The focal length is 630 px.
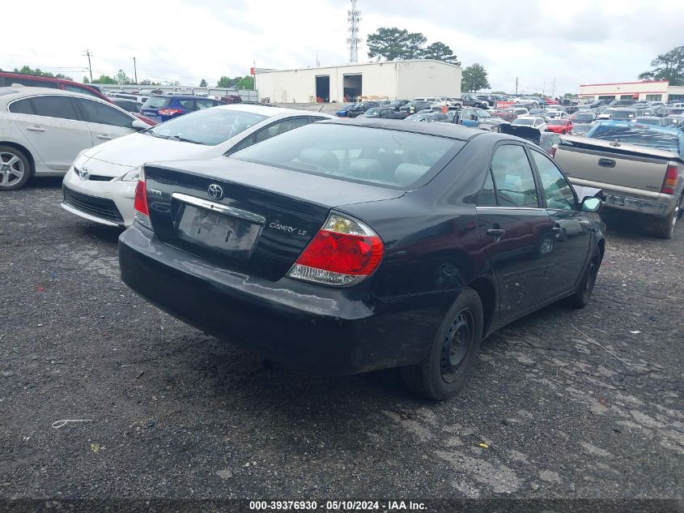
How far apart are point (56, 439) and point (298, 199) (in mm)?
1611

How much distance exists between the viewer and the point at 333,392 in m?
3.70

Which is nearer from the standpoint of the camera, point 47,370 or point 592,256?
point 47,370

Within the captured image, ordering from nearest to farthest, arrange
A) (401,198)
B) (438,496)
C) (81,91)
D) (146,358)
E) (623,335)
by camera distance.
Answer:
1. (438,496)
2. (401,198)
3. (146,358)
4. (623,335)
5. (81,91)

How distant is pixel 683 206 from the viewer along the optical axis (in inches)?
404

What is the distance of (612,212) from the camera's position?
403 inches

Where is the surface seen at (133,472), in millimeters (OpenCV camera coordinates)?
(-916, 948, 2773)

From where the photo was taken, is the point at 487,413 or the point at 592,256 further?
the point at 592,256

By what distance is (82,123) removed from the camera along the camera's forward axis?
952 cm

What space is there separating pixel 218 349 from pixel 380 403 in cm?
121

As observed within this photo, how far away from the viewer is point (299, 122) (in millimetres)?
7934

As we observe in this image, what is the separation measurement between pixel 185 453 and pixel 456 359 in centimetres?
164

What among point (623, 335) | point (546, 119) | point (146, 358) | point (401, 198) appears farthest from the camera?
point (546, 119)

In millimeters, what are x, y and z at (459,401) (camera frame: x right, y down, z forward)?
(696, 859, 3734)

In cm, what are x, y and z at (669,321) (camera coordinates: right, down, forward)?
(289, 57, 556)

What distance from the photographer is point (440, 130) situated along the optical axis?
4.21m

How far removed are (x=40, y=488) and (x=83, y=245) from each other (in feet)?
13.8

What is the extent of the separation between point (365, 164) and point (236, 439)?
5.69ft

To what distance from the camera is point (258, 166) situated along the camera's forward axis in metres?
3.72

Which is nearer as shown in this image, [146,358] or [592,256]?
[146,358]

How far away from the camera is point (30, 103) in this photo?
9.23m

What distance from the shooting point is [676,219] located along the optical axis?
33.0 ft

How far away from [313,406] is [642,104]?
65.1 m
